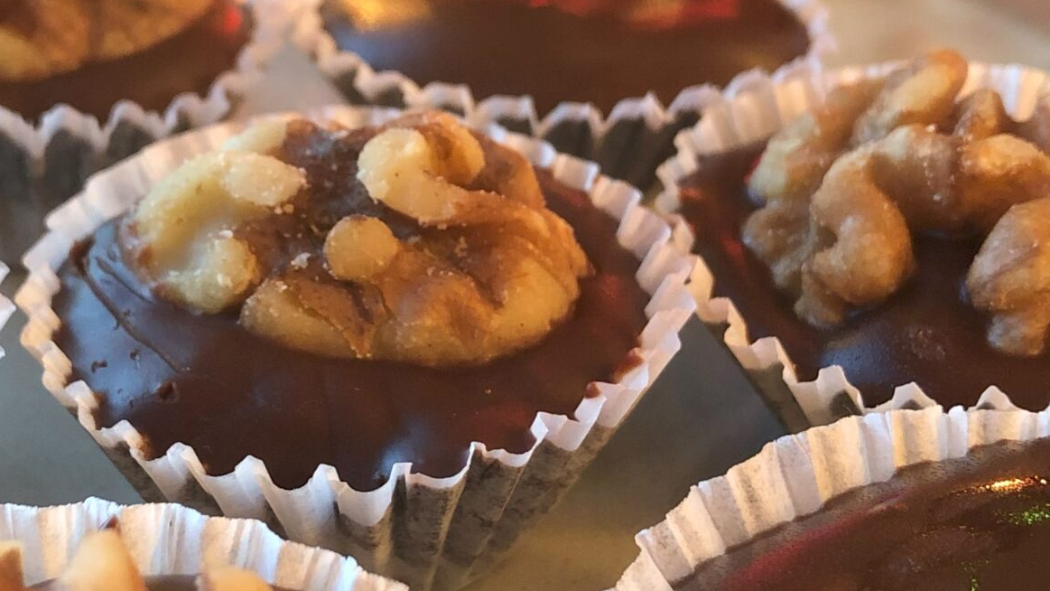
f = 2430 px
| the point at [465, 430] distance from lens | 14.7 cm |
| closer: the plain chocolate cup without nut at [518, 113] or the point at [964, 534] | the point at [964, 534] |
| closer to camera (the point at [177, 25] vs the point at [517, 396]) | the point at [517, 396] |
